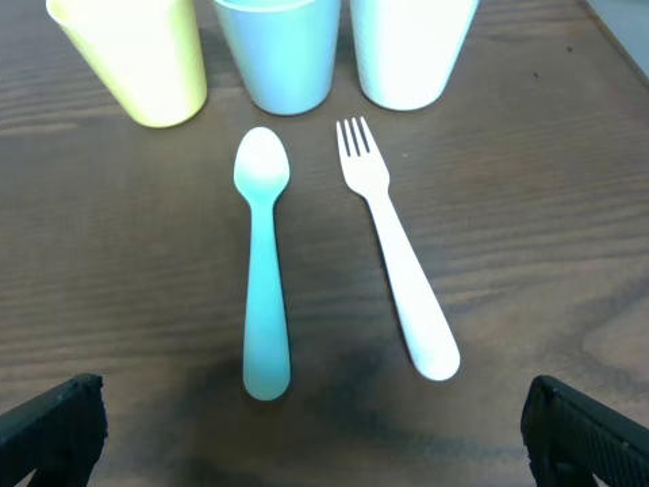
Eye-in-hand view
To put a marker next to the yellow cup seen at <134, 35> on the side nearest the fork seen at <431, 345>, should it go on the right or left of the yellow cup seen at <134, 35> in the photo?
Answer:
right
Sharing only one half of the picture, right or left, which half would mostly leave out the yellow cup seen at <134, 35>?
Answer:
right
If this image were projected onto a thin translucent screen, which side of the spoon seen at <260, 157> would the fork seen at <431, 345> seem to be on, right or left, to someone standing behind the screen?
Answer:
left
Tearing strips off a print of this image starting at its top, which of the yellow cup seen at <134, 35> or the fork seen at <431, 345> is torn away first?
Answer:
the yellow cup
